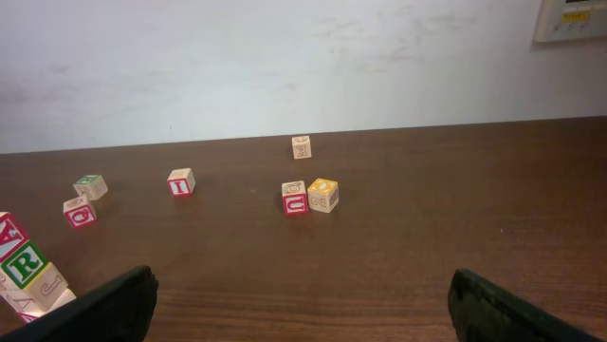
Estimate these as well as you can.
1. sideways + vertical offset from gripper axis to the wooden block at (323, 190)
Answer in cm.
right: 2.7; down: 11.5
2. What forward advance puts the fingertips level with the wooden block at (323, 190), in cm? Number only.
27.4
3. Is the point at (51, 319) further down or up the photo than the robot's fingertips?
down
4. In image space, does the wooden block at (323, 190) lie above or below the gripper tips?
above
